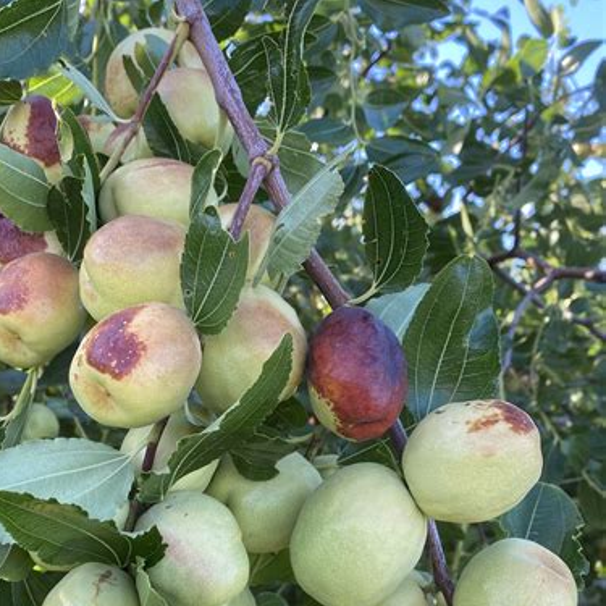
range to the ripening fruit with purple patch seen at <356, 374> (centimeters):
34
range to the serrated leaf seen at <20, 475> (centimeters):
34
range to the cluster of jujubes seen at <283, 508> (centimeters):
38
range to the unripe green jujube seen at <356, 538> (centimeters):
35
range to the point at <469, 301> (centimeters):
39
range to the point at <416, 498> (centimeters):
36
